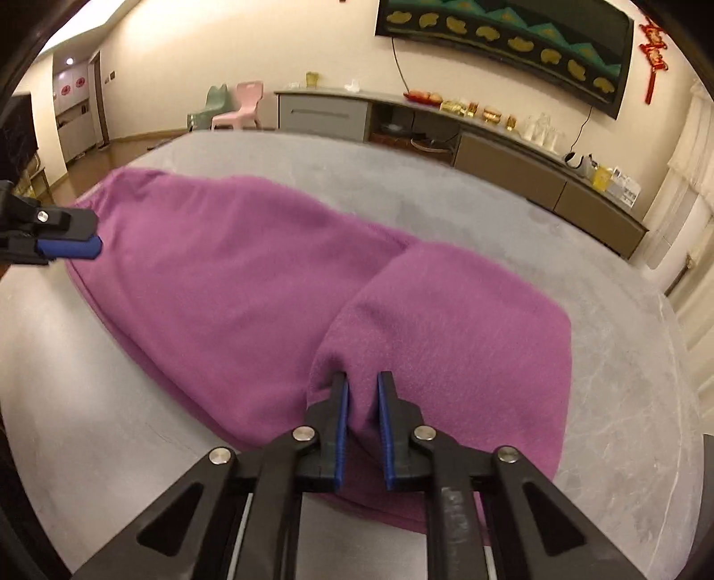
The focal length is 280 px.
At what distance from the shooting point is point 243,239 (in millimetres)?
177

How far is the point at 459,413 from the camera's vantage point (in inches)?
4.27

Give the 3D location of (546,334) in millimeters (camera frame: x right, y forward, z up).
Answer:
(115, 139, -18)

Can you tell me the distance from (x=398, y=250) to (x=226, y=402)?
141mm

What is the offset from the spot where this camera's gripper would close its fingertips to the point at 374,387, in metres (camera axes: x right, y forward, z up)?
(0.005, -0.028, 0.005)

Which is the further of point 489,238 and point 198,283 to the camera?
point 489,238

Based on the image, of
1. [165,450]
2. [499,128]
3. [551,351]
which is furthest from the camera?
[499,128]

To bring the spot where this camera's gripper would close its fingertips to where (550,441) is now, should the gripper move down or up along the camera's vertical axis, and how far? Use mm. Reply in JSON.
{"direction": "down", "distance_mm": 31}

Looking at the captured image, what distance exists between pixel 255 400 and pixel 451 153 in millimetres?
1317

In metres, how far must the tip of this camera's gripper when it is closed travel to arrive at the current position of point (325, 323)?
0.034

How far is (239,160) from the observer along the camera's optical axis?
0.317m

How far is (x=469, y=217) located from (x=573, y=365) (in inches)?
6.96

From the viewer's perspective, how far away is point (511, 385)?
0.378ft

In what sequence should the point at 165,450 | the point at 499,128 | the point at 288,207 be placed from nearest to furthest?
the point at 165,450 → the point at 288,207 → the point at 499,128

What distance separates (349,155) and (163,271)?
0.292 metres

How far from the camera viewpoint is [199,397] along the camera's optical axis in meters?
0.110

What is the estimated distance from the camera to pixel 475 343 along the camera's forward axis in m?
0.129

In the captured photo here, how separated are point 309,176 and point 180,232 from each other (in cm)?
16.1

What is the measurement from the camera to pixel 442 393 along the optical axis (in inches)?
4.46

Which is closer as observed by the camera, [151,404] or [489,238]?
[151,404]

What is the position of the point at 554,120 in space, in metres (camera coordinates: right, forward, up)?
(0.976, 0.864, 0.920)

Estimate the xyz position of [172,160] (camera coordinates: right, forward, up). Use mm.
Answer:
(-308, 334, 241)

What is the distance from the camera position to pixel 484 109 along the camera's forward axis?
1000 millimetres

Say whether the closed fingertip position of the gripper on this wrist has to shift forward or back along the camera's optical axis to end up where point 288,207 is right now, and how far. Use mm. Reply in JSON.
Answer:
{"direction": "forward", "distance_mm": 64}

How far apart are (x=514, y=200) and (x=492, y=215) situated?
89mm

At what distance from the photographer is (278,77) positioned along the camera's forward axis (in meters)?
1.245

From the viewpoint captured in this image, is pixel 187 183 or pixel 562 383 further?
pixel 187 183
